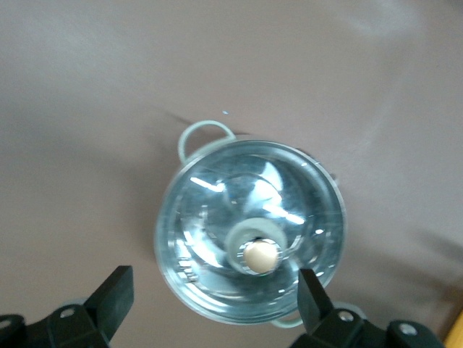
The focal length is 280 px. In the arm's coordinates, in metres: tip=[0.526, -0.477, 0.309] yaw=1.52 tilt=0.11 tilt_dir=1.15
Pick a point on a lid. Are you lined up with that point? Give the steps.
Lid: pixel (234, 251)
Spot straight below the gripper: (208, 195)
Error right in the picture ≈ 0.024 m
Error up in the picture ≈ -0.039 m
Picture right, in the arm's axes = (cos(yaw), sin(yaw)) = (cos(1.52), sin(1.52)) = (0.051, 0.999)
Picture up, in the arm's axes = (-sin(yaw), cos(yaw)) = (-0.999, 0.051)
Move = error right × picture right + error up × picture up = 0.024 × (0.051, 0.999) + (-0.039) × (-0.999, 0.051) = (0.040, 0.022) m
Goal = tip + move = (0.526, -0.477) + (0.040, 0.022) = (0.566, -0.455) m
Length of the move = √(0.040² + 0.022²) = 0.046 m
Lined up (within 0.02 m)? 0.046 ≥ 0.02, so no
